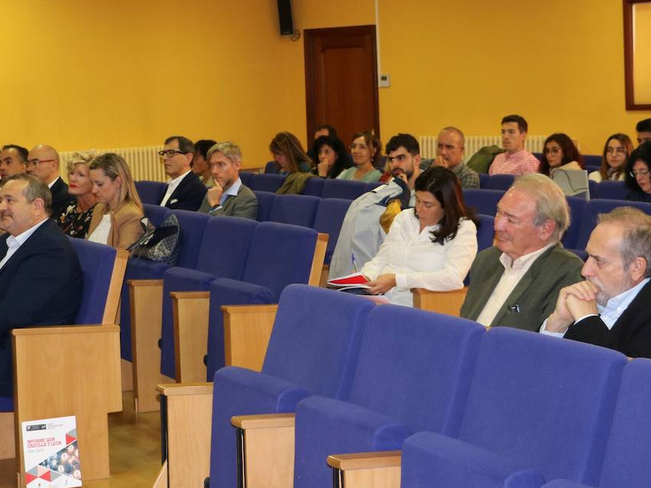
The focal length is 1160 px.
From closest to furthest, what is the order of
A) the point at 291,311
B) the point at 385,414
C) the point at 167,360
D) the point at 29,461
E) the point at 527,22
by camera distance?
the point at 385,414
the point at 291,311
the point at 29,461
the point at 167,360
the point at 527,22

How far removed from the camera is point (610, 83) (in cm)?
1207

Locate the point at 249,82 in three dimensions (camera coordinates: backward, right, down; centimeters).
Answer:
(-1475, -96, -206)

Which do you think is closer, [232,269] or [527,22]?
[232,269]

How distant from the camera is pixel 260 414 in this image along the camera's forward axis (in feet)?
10.5

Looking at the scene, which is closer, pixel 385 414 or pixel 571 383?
pixel 571 383

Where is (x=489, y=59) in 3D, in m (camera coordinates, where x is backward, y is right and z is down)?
(-13.08, 1.86, -2.10)

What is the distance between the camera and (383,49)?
14.1m

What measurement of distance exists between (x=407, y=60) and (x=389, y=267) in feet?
28.9

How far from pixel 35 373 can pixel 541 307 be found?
6.90 ft

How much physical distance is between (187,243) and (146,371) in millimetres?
762

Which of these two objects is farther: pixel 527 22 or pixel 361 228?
pixel 527 22

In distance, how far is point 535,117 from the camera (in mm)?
12709

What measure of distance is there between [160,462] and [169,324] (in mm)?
930

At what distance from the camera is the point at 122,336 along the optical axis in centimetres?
619

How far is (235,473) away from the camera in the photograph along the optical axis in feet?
11.0

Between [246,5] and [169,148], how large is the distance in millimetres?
6778

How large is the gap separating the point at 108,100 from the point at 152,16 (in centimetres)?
118

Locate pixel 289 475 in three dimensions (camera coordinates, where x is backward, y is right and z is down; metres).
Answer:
(-3.18, -0.10, 0.64)

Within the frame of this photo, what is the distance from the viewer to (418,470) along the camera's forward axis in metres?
2.62

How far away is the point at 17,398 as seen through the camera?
181 inches

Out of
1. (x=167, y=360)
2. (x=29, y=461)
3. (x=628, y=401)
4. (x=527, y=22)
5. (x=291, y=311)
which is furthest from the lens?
(x=527, y=22)

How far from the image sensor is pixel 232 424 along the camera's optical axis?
10.6 ft
